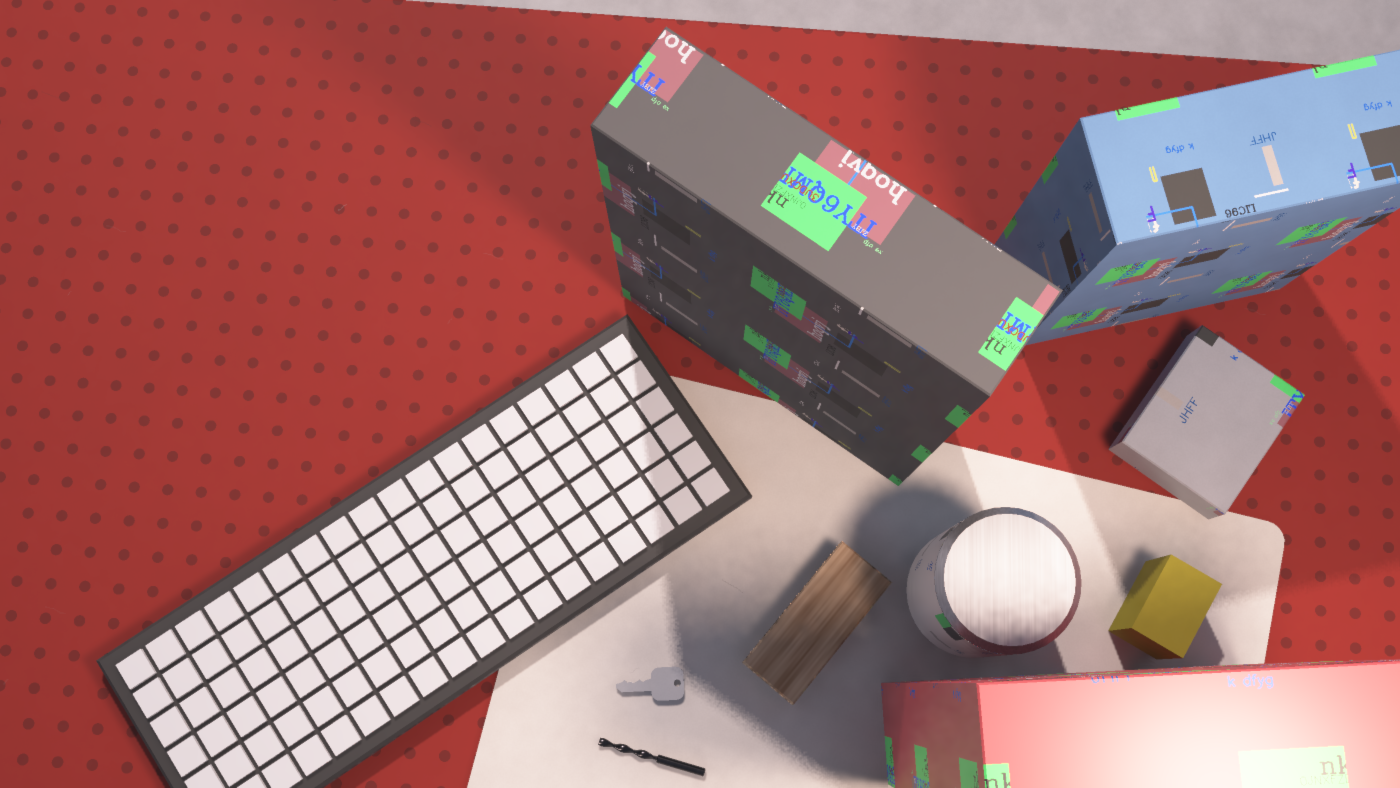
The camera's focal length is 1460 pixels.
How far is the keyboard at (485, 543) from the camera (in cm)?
81.3
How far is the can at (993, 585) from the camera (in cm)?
72.5
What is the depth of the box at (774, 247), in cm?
59.7
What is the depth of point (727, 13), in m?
1.929
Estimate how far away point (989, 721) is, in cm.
54.2
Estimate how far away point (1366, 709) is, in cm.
54.3
